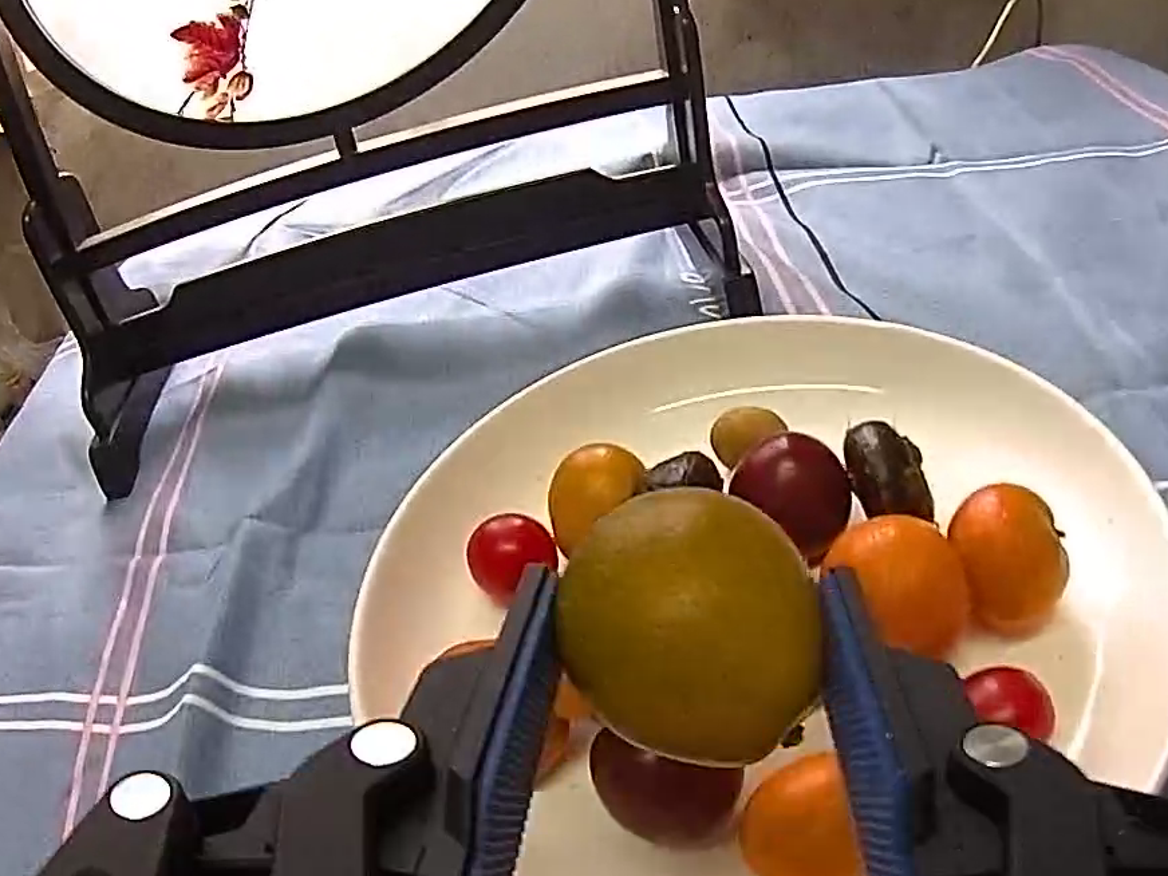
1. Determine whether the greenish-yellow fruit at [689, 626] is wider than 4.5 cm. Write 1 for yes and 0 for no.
0
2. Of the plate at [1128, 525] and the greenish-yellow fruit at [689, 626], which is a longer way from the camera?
the plate
